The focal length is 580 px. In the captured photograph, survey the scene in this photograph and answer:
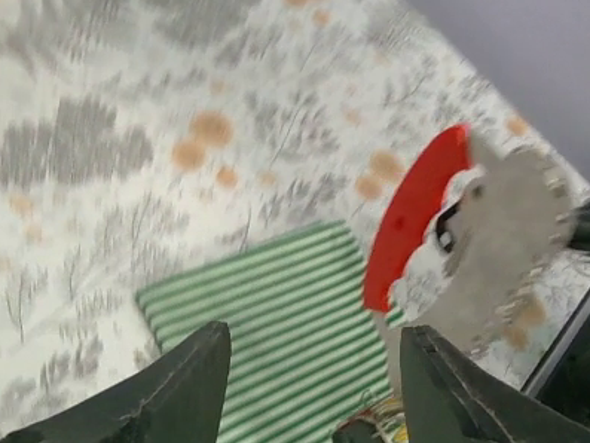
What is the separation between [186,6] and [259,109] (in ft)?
0.467

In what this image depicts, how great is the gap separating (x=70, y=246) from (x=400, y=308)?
0.277 m

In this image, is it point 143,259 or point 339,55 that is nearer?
point 143,259

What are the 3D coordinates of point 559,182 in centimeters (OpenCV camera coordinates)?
(9.4, -1.4, 20.2)

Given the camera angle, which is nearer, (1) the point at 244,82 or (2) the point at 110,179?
(2) the point at 110,179

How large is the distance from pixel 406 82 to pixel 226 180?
285mm

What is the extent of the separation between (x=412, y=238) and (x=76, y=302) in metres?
0.260

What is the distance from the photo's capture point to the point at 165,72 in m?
0.561

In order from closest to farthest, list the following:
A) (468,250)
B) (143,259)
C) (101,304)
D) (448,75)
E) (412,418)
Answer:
(412,418), (468,250), (101,304), (143,259), (448,75)

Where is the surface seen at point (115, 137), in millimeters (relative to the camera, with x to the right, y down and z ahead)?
(-151, -70, 502)

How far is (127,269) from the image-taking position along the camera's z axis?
0.442 meters

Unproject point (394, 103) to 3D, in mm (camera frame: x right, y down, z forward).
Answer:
(113, -132, 656)

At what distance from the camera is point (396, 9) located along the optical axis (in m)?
0.757

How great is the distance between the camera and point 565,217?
19.9 cm

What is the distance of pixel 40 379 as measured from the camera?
0.380 metres

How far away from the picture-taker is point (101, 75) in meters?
0.532

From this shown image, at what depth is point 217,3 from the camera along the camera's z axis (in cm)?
63.9

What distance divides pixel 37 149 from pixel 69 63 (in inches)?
3.92

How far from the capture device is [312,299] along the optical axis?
47.4cm

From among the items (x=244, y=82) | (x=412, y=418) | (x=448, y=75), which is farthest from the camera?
(x=448, y=75)

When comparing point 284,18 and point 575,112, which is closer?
point 284,18

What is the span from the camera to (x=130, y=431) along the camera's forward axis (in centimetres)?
7.7

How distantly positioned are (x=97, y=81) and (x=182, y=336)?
0.250 m
